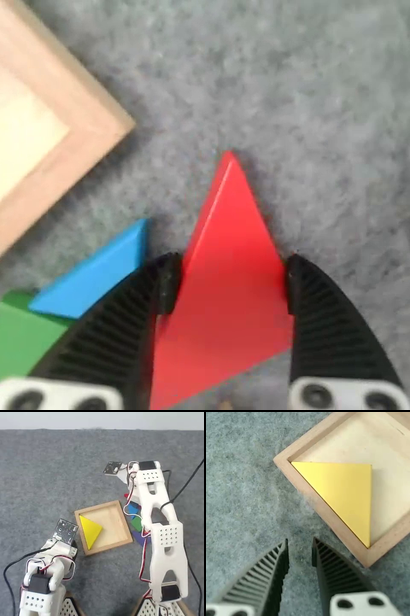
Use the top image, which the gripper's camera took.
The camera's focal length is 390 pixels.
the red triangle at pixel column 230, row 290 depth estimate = 115 mm
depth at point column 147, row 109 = 100 mm
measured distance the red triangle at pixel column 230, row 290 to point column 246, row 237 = 19 mm
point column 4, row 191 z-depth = 109 mm
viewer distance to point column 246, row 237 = 107 mm
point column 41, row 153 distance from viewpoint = 103 mm
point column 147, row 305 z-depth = 98 mm
